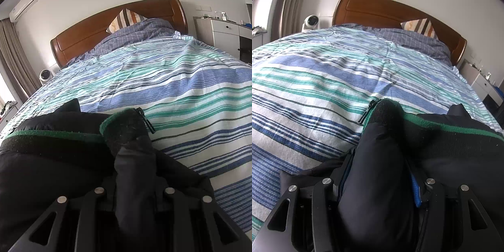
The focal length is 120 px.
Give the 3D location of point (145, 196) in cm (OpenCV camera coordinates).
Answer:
(1.1, 4.2, 6.6)

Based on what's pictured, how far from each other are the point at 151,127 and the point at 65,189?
0.362 ft

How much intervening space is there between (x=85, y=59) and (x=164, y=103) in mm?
1201

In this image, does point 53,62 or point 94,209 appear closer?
point 94,209

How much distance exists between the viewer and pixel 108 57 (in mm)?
685

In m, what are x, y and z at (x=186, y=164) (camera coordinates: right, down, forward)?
(0.053, 0.034, 0.097)

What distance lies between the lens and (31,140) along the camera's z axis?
4.00 inches

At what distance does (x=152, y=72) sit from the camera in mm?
258

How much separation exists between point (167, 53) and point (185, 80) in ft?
0.854

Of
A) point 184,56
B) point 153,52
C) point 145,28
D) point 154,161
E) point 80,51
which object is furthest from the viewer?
point 80,51

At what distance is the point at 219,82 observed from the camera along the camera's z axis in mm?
143

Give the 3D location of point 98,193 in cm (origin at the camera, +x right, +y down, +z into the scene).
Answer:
(-1.9, 4.3, 7.1)

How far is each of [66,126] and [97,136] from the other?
38mm

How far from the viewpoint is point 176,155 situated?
0.108 m

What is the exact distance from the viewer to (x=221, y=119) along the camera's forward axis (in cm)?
10.5

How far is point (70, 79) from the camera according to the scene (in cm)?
55.8

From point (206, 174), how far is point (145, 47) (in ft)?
2.249

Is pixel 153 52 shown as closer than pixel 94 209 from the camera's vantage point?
No

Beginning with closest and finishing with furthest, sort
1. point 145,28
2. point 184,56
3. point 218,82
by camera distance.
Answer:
1. point 218,82
2. point 184,56
3. point 145,28

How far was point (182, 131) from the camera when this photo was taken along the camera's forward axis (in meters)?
0.121

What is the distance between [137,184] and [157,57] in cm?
40.7

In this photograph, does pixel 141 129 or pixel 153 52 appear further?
pixel 153 52

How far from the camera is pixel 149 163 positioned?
8.2 centimetres
